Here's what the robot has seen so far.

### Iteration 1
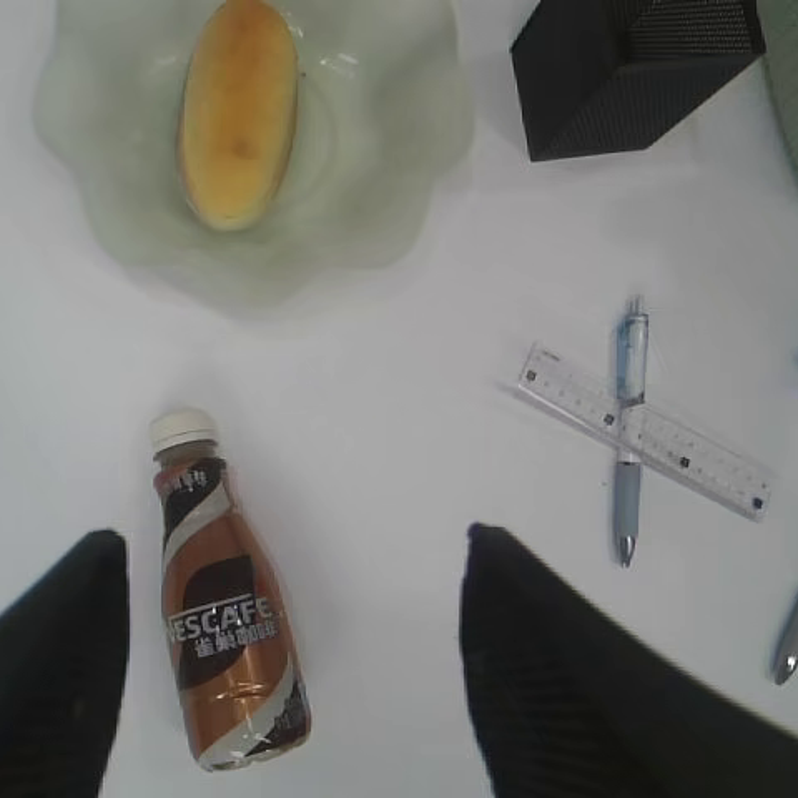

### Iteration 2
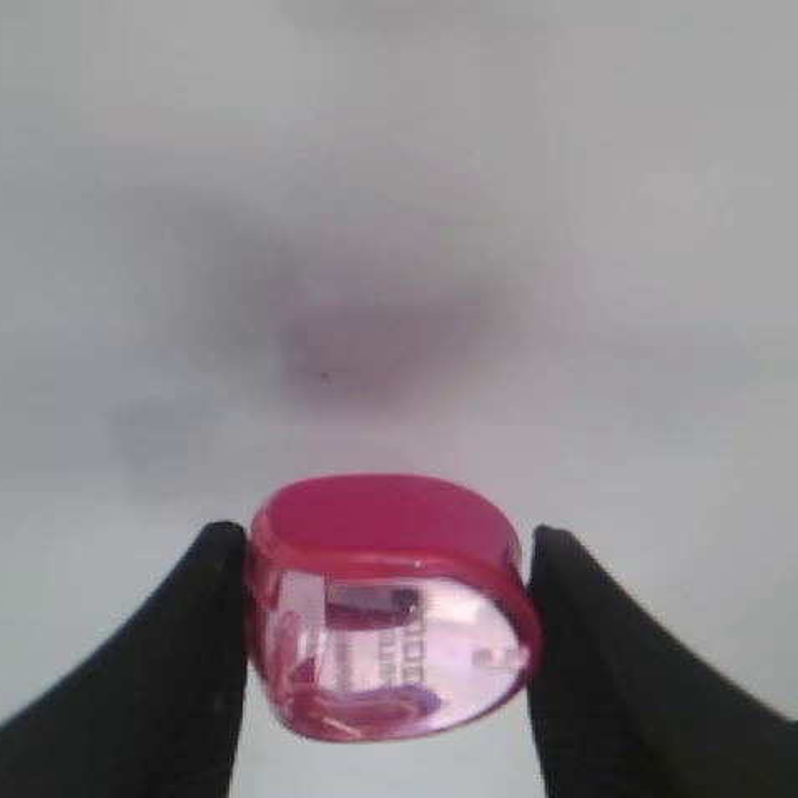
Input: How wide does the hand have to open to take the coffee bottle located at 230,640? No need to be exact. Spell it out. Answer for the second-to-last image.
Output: Two inches.
